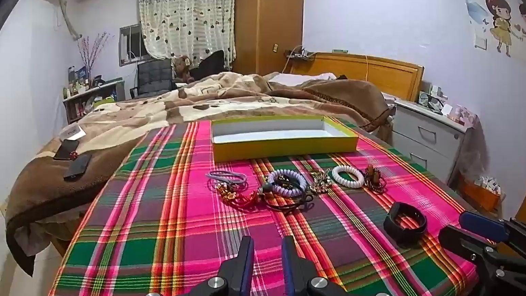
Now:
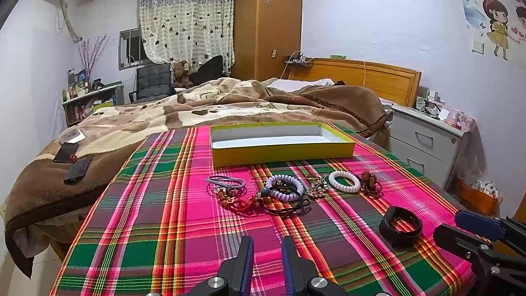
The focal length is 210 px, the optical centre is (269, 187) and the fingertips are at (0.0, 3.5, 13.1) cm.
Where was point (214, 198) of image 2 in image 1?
[215, 194]
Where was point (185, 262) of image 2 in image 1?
[185, 259]
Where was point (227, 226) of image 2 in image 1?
[228, 222]
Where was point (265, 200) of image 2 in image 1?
[267, 196]
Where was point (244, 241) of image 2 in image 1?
[244, 241]
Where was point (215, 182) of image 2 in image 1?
[216, 177]
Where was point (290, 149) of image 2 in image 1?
[293, 143]
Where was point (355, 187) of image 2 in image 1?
[358, 183]
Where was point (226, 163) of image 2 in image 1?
[227, 158]
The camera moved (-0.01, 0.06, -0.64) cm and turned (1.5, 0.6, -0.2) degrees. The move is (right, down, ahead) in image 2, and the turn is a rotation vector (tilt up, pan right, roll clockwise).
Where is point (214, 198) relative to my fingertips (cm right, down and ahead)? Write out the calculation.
In image 1: (215, 194)
Lens distortion: small
With the camera's turn undone = (215, 194) rotated by (-1.5, -0.6, 0.2) degrees = (213, 199)
Parallax in x = 213 - 214 = -1 px, too small to triangulate
Estimated depth ≈ 26.9 cm
Right of the camera ≈ -7.2 cm
Down from the camera ≈ 1.5 cm
From the fingertips = (right, down, depth) - fingertips = (-7.2, 1.5, 26.9) - (0.0, 3.5, 13.1) = (-7.2, -2.0, 13.8) cm
Between the fingers? no
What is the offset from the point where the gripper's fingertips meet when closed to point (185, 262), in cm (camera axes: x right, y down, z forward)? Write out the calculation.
In image 1: (185, 259)
Lens distortion: too large to triangulate
Estimated depth ≈ 17.6 cm
Right of the camera ≈ -7.8 cm
Down from the camera ≈ 6.9 cm
From the fingertips = (right, down, depth) - fingertips = (-7.8, 6.9, 17.6) - (0.0, 3.5, 13.1) = (-7.8, 3.4, 4.5) cm
Between the fingers? no
